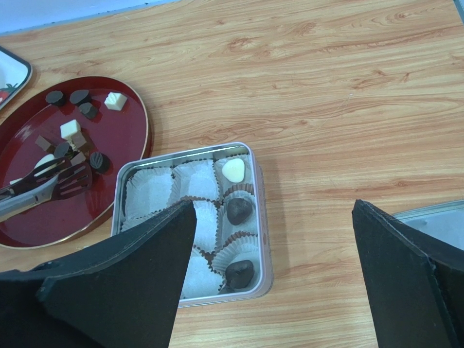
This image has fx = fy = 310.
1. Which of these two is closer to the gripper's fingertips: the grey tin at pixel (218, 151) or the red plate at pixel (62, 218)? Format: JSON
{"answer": "grey tin"}
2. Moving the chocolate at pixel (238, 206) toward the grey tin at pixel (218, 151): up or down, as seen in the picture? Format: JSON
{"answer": "up"}
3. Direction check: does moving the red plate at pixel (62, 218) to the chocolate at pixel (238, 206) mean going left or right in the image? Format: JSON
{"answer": "right"}
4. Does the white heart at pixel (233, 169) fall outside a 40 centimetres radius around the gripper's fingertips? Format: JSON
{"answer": false}
